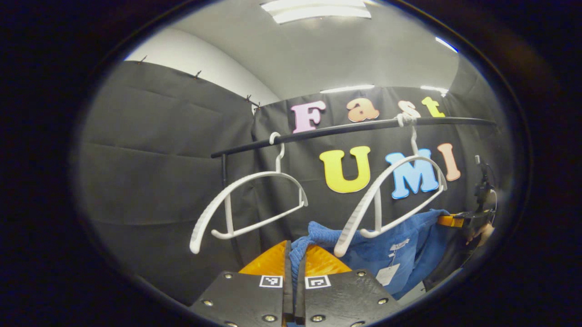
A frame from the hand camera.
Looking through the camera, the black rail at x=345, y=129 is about 10.4 inches away.
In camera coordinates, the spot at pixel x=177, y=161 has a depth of 25.0 inches.
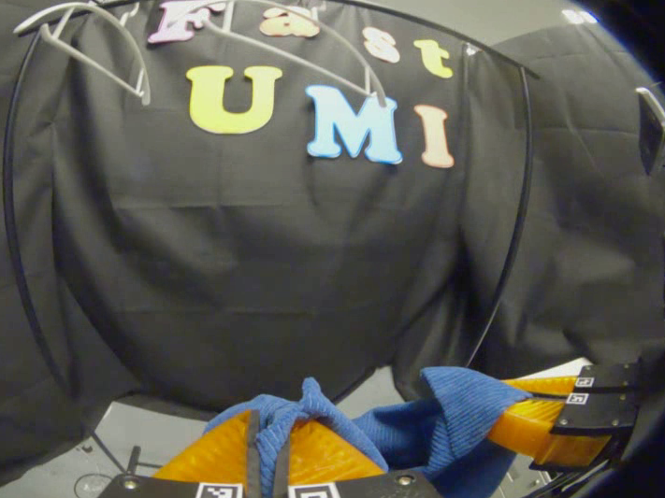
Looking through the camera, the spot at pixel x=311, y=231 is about 25.9 inches away.
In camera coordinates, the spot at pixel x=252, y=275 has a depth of 25.0 inches.
